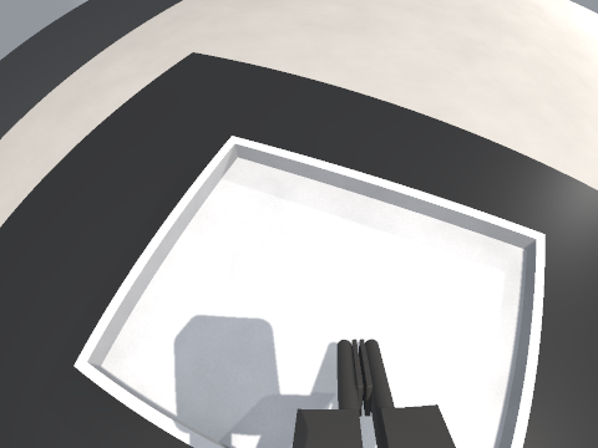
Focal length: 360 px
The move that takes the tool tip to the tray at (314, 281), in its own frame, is 1.7 cm to the left, 1.8 cm up and 3.2 cm forward.
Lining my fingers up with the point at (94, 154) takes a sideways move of 17.4 cm to the left.
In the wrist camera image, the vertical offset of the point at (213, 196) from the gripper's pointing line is 5.4 cm up.
